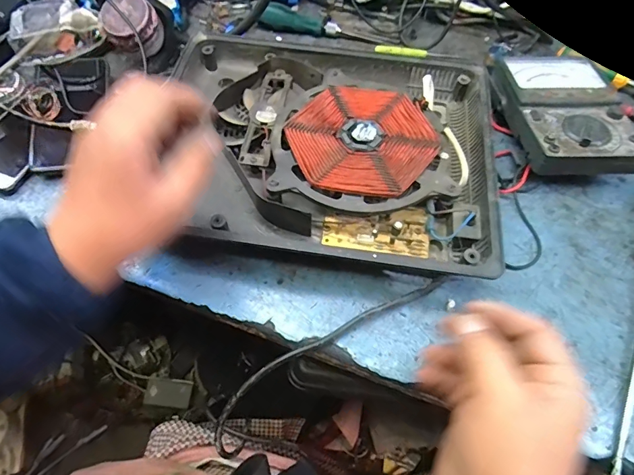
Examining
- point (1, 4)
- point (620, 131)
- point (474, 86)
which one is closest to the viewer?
point (620, 131)

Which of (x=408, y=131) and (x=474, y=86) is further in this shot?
(x=474, y=86)

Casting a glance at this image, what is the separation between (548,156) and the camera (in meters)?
0.413

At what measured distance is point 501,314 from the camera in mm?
281

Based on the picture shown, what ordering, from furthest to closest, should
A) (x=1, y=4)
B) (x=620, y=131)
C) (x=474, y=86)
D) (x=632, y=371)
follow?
(x=1, y=4), (x=474, y=86), (x=620, y=131), (x=632, y=371)

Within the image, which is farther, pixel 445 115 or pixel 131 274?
pixel 445 115

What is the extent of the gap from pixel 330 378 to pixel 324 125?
268 millimetres

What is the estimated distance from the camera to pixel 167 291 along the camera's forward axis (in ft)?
1.288

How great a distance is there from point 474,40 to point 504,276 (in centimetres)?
36.4

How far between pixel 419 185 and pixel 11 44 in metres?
0.498

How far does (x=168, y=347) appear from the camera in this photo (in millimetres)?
1140

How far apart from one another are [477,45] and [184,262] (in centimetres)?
48.7

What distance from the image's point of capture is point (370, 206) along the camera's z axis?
1.263ft

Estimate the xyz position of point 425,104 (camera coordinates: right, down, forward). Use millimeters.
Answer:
(115, -142, 451)

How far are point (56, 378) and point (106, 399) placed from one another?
147mm

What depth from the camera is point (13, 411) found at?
92.3 centimetres

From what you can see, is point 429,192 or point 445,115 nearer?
point 429,192

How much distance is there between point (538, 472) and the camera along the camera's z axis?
0.221 meters

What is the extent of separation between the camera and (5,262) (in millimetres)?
262

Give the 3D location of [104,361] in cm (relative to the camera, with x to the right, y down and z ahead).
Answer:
(-59.6, 34.8, 118.5)

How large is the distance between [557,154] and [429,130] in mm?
124

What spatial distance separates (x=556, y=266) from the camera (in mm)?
410

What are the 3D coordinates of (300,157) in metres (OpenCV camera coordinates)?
(-0.016, -0.077, 0.406)
